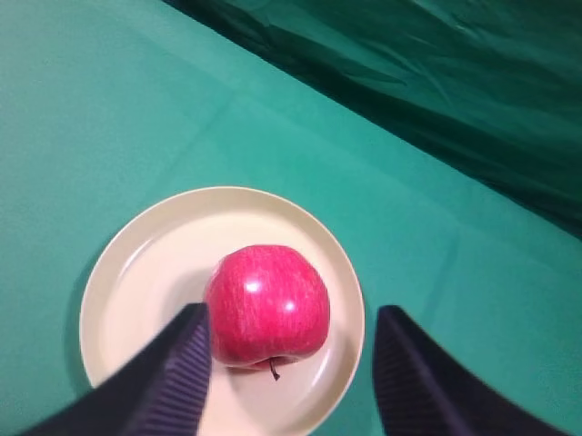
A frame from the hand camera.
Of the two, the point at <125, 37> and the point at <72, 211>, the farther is the point at <125, 37>.
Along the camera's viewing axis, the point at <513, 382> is 40.3 cm out.
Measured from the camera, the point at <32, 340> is 34.4 cm away.
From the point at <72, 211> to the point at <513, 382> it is 33.6 cm.
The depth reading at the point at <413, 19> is 38.3 cm.
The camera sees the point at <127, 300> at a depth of 36.4 cm.
